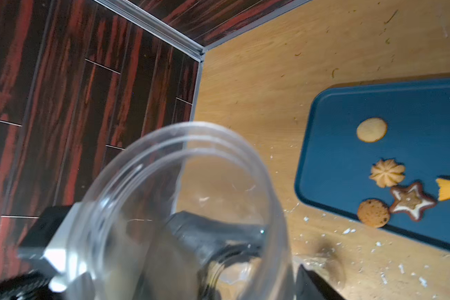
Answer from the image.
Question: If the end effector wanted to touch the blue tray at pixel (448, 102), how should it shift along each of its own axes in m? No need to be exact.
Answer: 0.36 m to the right, 0.00 m up and 0.26 m forward

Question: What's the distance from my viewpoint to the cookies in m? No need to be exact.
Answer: 0.33 m

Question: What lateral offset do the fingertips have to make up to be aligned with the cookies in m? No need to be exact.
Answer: 0.31 m to the right

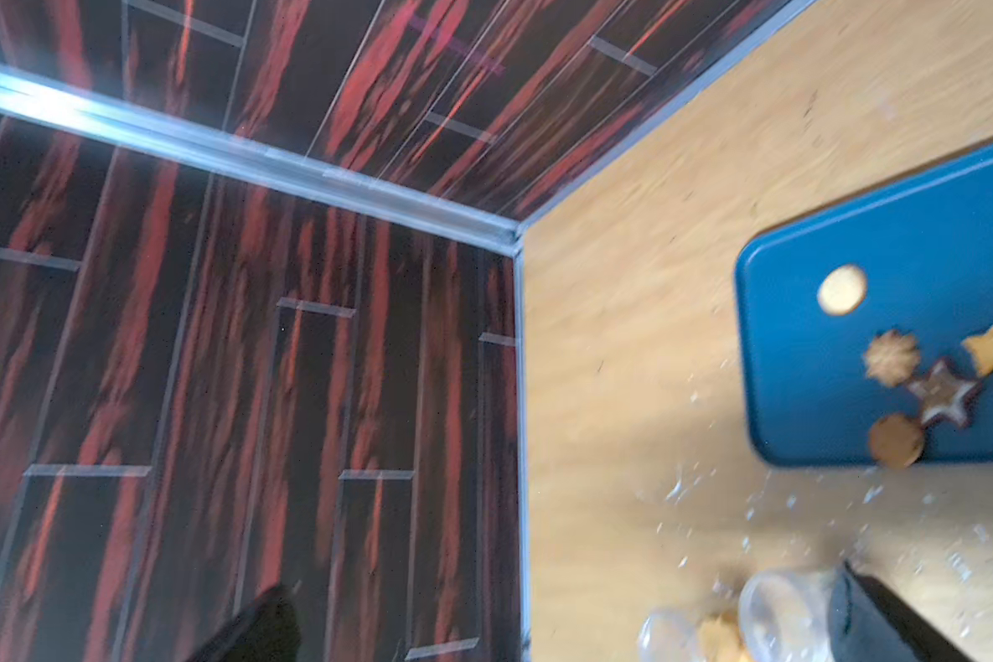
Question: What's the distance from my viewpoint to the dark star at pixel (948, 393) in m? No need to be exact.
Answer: 0.43 m

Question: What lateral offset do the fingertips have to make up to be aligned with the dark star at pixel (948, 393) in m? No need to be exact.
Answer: 0.29 m to the right

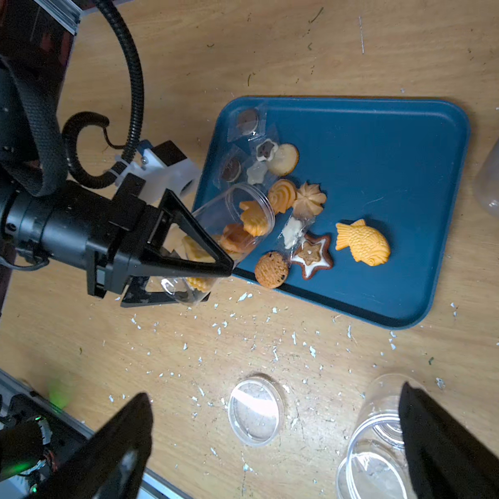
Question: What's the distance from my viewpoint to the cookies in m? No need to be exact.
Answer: 0.28 m

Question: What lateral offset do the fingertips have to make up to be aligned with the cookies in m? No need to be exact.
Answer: 0.09 m to the right

